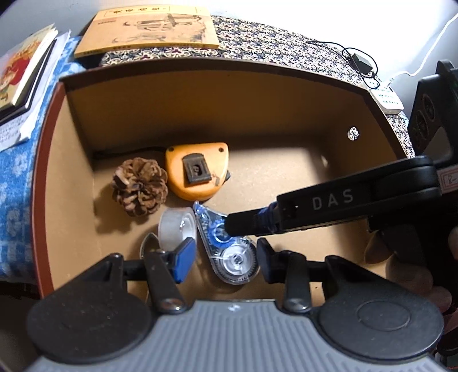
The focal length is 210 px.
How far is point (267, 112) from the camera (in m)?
0.21
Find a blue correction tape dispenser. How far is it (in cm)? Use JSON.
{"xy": [226, 249], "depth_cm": 18.7}
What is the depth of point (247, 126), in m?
0.23
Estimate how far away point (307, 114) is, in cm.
23.4
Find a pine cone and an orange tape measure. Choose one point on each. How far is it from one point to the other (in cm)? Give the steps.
Pine cone: pixel (139, 187), depth ≈ 15.7 cm
Orange tape measure: pixel (197, 174), depth ≈ 19.2 cm
Gap in the image plane ≈ 4.3 cm
Depth gap = 19.2 - 15.7 = 3.5 cm
Total distance = √(gap in the image plane² + depth gap²) = √(4.3² + 3.5²) = 5.5 cm
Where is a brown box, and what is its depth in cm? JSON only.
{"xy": [71, 183], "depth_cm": 12.1}
